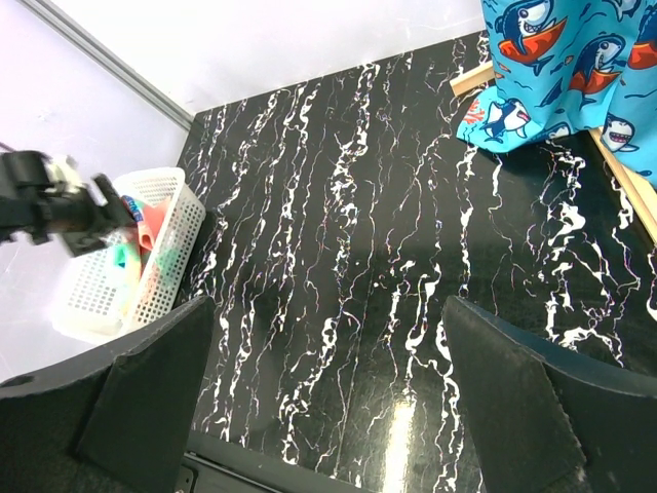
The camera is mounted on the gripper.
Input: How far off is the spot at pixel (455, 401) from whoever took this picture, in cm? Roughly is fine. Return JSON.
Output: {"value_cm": 47}
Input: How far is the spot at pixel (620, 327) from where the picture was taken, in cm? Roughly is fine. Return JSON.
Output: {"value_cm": 41}
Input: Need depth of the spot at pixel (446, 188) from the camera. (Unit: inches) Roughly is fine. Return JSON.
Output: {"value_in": 23}
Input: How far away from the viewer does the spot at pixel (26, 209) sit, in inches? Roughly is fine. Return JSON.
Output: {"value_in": 21}
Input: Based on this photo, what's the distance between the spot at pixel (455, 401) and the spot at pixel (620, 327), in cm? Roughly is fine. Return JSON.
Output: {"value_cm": 19}
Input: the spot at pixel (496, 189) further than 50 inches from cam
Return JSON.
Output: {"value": false}
